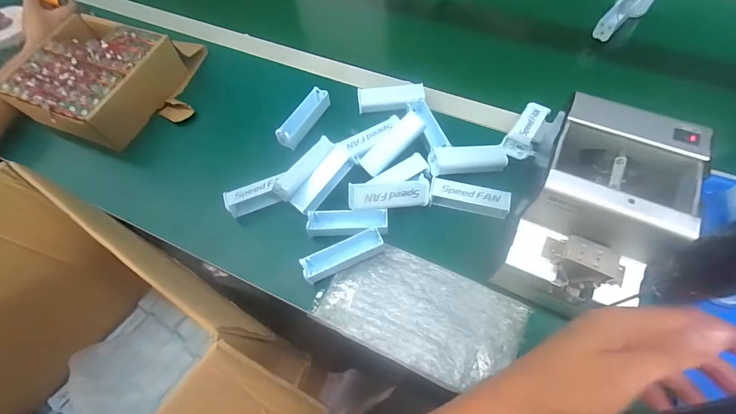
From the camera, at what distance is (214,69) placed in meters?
0.607

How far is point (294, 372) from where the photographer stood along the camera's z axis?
0.640 m

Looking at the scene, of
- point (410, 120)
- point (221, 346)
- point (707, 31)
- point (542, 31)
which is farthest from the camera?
point (542, 31)

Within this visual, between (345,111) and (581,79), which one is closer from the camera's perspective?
(345,111)

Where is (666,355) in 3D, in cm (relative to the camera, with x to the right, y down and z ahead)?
(18.1, 9.0, 21.2)

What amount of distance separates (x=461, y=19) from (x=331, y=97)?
75.6 centimetres

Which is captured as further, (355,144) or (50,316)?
(50,316)

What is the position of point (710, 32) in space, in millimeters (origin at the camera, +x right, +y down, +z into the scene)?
(757, -386, 770)

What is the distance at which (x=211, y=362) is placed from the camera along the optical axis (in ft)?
1.009

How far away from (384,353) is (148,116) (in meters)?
0.509

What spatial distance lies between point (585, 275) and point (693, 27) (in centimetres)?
84.6

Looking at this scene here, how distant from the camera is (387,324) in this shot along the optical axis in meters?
0.406

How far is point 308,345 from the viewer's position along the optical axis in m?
0.925

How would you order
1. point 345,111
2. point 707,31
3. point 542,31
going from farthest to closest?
point 542,31 > point 707,31 > point 345,111

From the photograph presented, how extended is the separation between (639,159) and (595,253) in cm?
11.3

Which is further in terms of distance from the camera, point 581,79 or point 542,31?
point 542,31

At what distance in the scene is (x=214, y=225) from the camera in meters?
0.552

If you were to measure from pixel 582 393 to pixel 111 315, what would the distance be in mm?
949

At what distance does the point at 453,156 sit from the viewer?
45.9cm

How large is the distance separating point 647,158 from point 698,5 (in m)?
0.739

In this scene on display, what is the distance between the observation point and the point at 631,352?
0.726 feet

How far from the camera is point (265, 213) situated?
1.610 ft

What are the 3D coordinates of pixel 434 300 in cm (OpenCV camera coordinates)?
(8.0, 11.1, 41.6)
